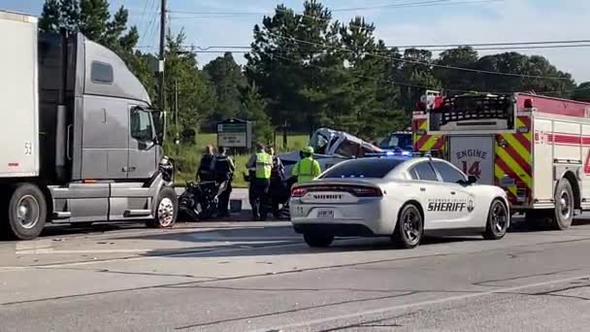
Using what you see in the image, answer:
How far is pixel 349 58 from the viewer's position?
67188 mm

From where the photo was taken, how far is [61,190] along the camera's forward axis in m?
17.6

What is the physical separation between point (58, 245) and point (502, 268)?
25.7 feet

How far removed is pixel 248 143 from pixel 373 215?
20956 mm

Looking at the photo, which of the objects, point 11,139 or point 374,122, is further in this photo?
point 374,122

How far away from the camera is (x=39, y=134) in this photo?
17438 millimetres

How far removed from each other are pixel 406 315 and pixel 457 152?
1099cm

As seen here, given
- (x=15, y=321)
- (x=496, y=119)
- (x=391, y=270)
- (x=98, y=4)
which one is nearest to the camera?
(x=15, y=321)

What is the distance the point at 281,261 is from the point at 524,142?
7.42m

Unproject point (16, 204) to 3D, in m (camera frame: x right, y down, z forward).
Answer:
(-4.96, 0.68, 16.62)

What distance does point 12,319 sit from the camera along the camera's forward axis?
8.88 m

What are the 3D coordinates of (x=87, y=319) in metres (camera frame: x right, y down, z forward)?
(-1.97, 1.46, 8.85)

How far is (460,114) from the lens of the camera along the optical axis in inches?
778

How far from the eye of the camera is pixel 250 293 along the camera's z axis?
1043 centimetres

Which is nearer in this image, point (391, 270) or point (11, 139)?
point (391, 270)

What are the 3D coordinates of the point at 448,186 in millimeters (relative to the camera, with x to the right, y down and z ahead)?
(2629, 357, 15922)

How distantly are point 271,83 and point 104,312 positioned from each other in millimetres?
59887

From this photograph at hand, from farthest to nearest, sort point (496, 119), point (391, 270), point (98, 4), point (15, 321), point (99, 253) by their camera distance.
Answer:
point (98, 4), point (496, 119), point (99, 253), point (391, 270), point (15, 321)

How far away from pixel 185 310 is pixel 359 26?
193 feet

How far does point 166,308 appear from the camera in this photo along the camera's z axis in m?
9.47

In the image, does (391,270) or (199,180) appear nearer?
(391,270)

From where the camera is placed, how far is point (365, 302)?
980 centimetres

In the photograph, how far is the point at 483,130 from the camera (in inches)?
761
